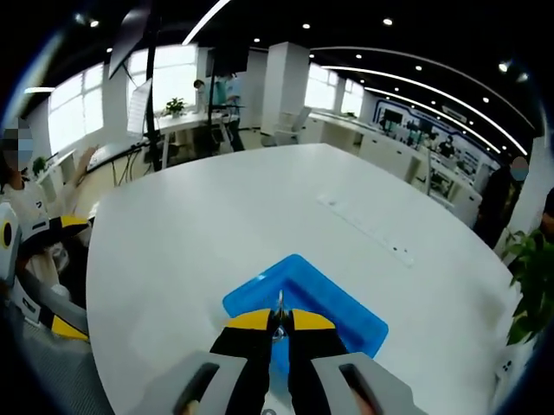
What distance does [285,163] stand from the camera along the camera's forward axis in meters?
0.66

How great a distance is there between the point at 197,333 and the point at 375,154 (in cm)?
268.5

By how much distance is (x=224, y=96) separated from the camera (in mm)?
1298

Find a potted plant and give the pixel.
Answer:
(528, 286)

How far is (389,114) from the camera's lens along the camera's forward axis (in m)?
3.75

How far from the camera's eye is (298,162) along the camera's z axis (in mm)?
694

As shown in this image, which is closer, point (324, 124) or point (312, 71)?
point (324, 124)

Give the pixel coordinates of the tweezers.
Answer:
(279,303)

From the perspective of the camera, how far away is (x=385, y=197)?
0.55m

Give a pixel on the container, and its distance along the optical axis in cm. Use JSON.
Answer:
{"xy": [303, 295], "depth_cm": 25.0}

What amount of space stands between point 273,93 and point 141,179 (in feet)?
12.30

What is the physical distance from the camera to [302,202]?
0.46 m

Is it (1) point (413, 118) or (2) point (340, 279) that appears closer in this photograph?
(2) point (340, 279)

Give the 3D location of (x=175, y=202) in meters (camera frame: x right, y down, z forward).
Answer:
(-0.259, -0.046, 0.403)

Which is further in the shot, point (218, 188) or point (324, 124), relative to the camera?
point (324, 124)

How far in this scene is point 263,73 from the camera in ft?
11.42

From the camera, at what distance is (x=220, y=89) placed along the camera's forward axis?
1.26 m

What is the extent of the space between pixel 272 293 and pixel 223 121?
6.864 feet

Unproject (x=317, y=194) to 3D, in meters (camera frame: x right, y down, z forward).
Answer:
(0.105, -0.073, 0.500)

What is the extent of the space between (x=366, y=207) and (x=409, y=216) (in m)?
0.16
